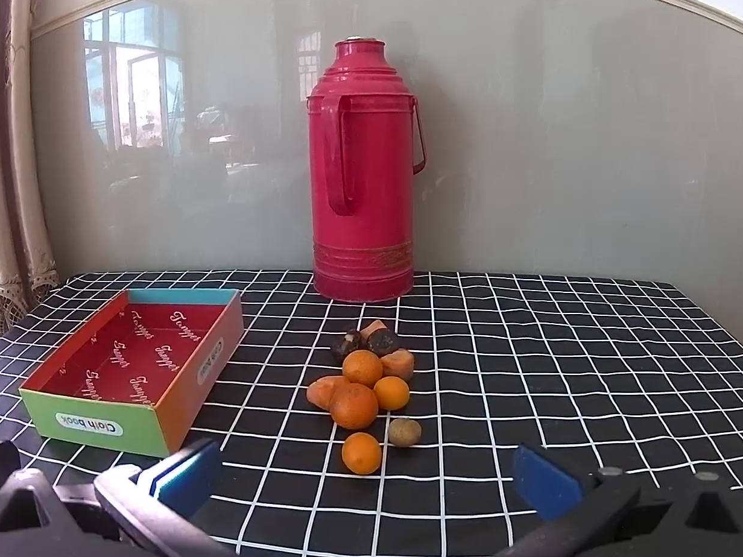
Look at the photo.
(1) Which is the smaller object in reality, the brownish round fruit at pixel (x=354, y=406) or the box at pixel (x=130, y=381)?
(A) the box (B) the brownish round fruit
Solution: (B) the brownish round fruit
(2) Compared with the box at pixel (x=130, y=381), is the dark round fruit at pixel (x=381, y=340) on the right or the left in the picture?
(A) right (B) left
Solution: (A) right
(3) Getting the box at pixel (x=130, y=381) to the brownish round fruit at pixel (x=354, y=406) means moving it which way on screen, right or left?
(A) right (B) left
Solution: (A) right
